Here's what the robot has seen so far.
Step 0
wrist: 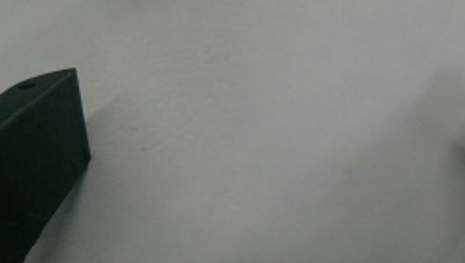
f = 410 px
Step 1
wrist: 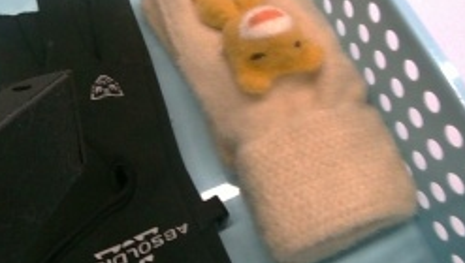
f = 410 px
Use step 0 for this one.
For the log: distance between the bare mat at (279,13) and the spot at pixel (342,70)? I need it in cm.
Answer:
About 2.4 centimeters apart.
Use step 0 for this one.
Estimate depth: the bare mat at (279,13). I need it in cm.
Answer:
Approximately 11.2 centimeters.
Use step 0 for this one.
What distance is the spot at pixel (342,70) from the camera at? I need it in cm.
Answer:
Its depth is about 10.6 centimeters.
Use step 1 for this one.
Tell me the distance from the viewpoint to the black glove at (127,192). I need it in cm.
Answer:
The black glove at (127,192) sits about 18.1 centimeters away.
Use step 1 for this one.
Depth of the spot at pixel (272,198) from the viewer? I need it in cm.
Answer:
Roughly 16.8 centimeters from the viewpoint.
